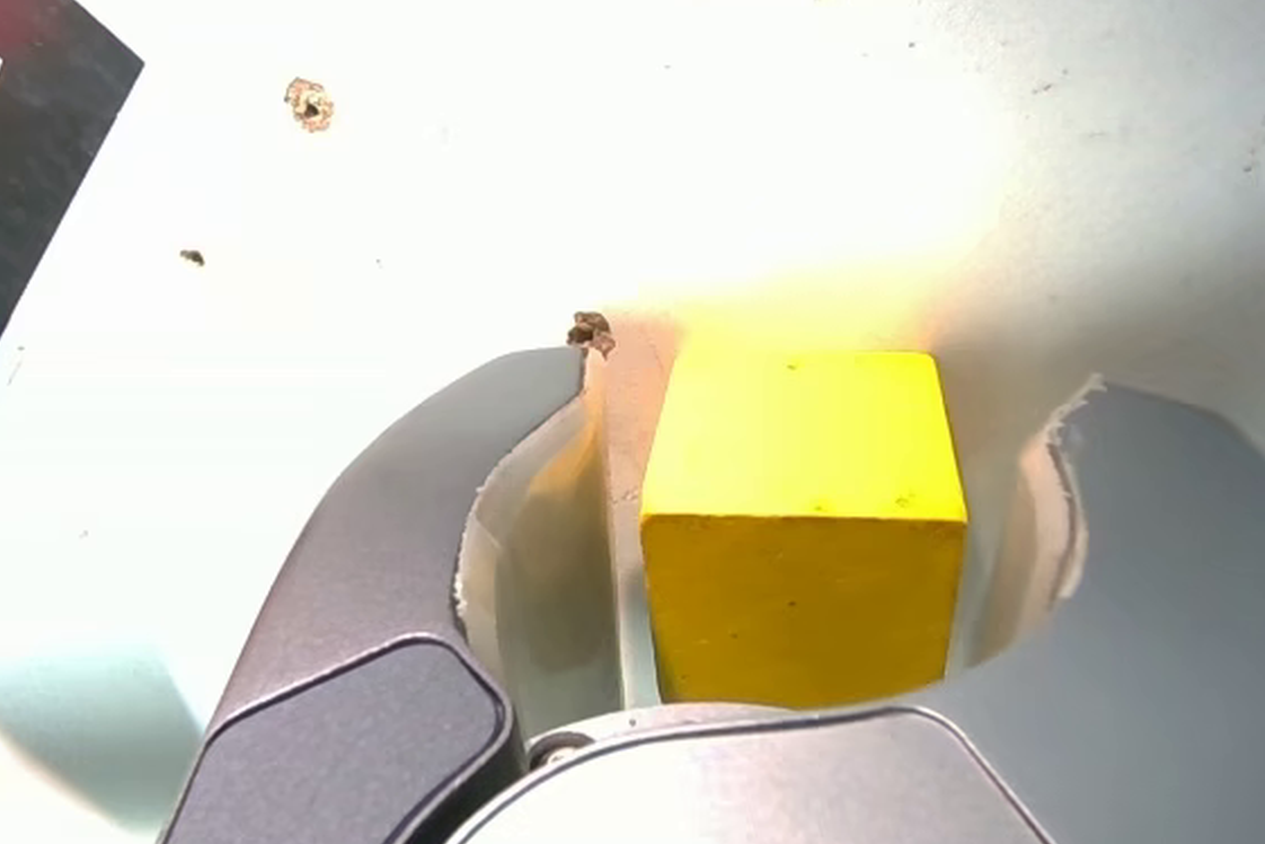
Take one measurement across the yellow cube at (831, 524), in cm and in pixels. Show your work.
Real span ≈ 3.8 cm
Edges: (639, 513), (965, 532)
Span in pixels = sqrt((965 - 639)^2 + (532 - 513)^2) = 327 px
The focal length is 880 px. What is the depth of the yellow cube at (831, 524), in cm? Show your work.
Distance = focal length * real span / span in pixels = 880 * 3.8 / 327 = 10.2 cm
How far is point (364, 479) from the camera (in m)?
0.092
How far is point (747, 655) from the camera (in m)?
0.116
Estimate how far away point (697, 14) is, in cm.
11.1
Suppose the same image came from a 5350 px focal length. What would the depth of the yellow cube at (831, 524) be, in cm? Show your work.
Distance = focal length * real span / span in pixels = 5350 * 3.8 / 327 = 62.2 cm
